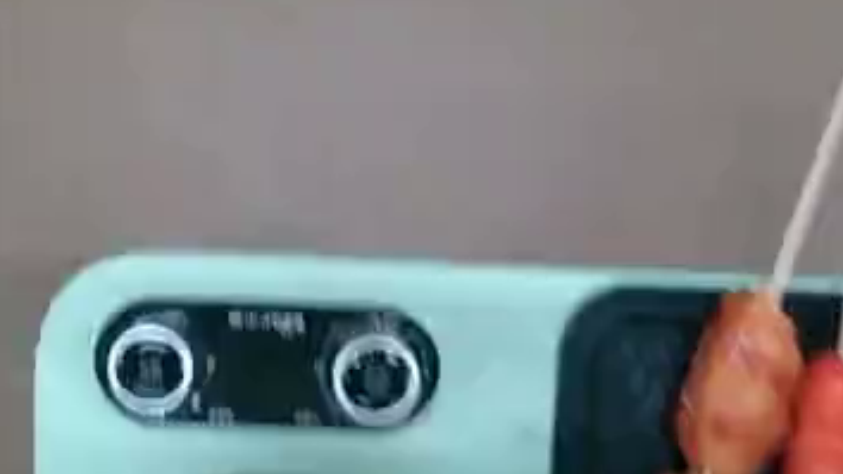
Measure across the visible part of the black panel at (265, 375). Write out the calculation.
Actual span ≈ 4.8 cm
Opposite edges: (265, 425), (267, 304)
Span in the image = √((267 - 265)² + (425 - 304)²) = 121 px
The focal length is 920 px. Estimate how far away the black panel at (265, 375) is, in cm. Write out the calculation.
Depth = focal length · actual span / span in the image = 920 · 4.8 / 121 = 36.5 cm
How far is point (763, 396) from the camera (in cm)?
34.1
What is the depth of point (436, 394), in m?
0.36
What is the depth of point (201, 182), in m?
0.41
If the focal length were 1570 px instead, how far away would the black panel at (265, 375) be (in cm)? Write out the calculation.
Depth = focal length · actual span / span in the image = 1570 · 4.8 / 121 = 62.3 cm
